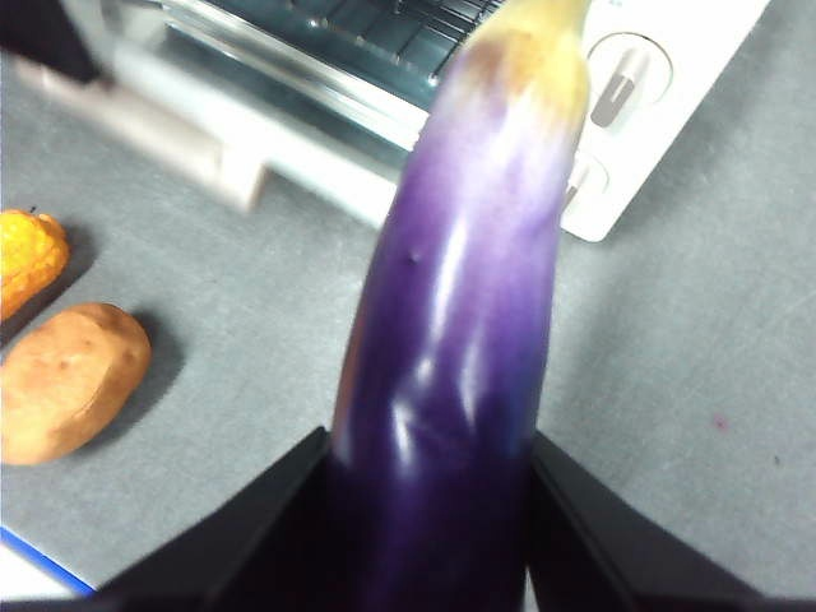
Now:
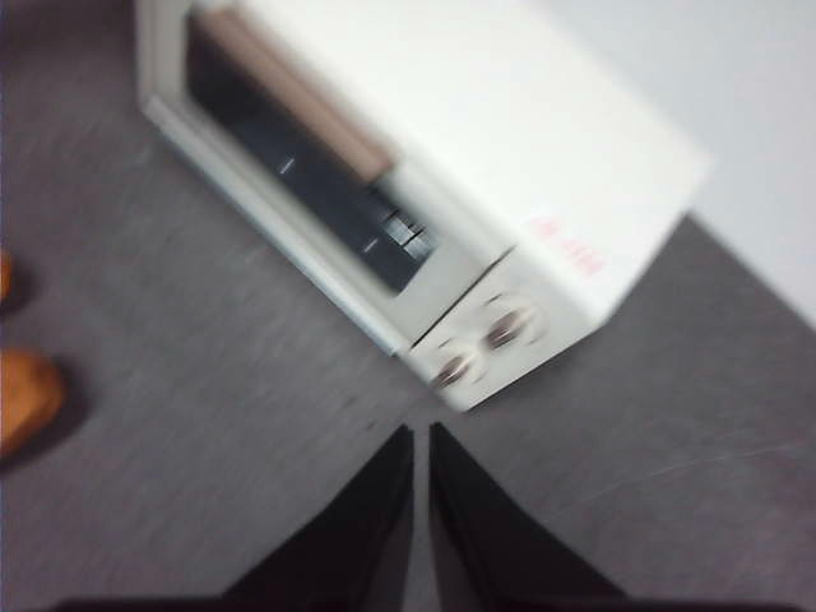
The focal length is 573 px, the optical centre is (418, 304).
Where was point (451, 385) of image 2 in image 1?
[573, 215]
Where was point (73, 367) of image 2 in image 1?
[157, 313]
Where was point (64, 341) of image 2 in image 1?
[141, 289]
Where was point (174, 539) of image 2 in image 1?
hidden
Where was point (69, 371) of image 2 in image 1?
[154, 318]
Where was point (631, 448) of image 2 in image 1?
out of view
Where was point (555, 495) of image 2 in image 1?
[748, 317]
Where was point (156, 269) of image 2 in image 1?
[210, 192]
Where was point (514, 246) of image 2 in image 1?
out of view
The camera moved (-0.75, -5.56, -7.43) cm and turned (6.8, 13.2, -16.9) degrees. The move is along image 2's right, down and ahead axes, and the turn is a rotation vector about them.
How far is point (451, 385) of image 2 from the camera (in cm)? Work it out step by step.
Match in image 1: (573, 215)
Lens distortion: small
Corrected for the turn = (573, 215) rotated by (-6.8, -13.2, 16.9) degrees = (447, 313)
Parallax in y = 313 - 385 = -72 px
Pixels from centre = 313 - 304 = 9 px
Depth = (focal length * move down - pixels from centre * move ahead) / parallax = (573 * (-5.56) - 9 * (-7.43)) / (-72) = (-3185.88 - (-66.87)) / (-72) = -3119.01 / (-72) = 43.3 cm
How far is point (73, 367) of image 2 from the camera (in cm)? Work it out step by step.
Match in image 1: (157, 313)
Lens distortion: small
Corrected for the turn = (157, 313) rotated by (-6.8, -13.2, 16.9) degrees = (-23, 278)
Parallax in x = -23 - 73 = -96 px
Pixels from centre = -23 - 418 = -441 px
Depth = (focal length * move right - pixels from centre * move ahead) / parallax = (573 * (-0.75) - (-441) * (-7.43)) / (-96) = (-429.75 - 3276.63) / (-96) = -3706.38 / (-96) = 38.6 cm
